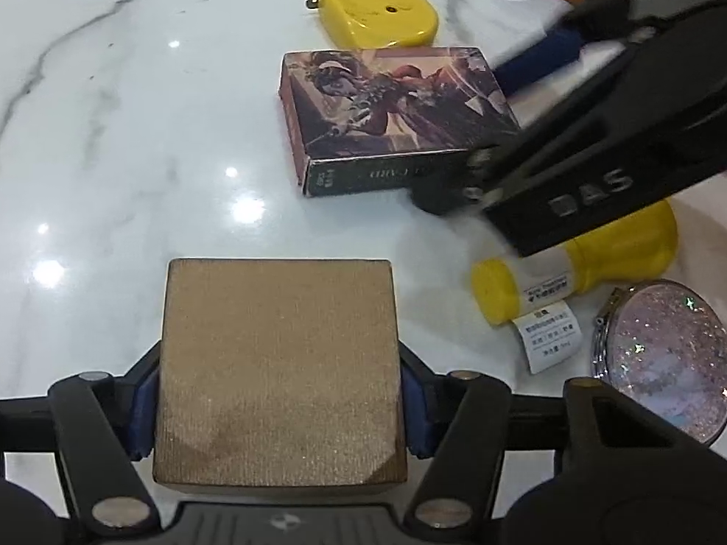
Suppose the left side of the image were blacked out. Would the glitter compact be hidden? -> no
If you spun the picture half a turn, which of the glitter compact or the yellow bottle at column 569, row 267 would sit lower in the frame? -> the yellow bottle
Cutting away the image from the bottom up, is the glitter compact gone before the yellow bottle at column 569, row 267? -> yes
